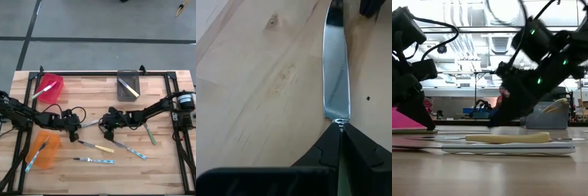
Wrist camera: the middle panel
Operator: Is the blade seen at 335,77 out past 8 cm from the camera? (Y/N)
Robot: Y.
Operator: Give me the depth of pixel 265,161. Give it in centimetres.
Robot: 11.7 cm.
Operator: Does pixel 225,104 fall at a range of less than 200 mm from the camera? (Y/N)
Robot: Y.
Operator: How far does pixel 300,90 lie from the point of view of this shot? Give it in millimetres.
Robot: 130 mm.
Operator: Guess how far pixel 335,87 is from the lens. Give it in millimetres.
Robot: 122 mm.
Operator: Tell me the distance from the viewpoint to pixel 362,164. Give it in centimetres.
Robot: 6.2 cm.
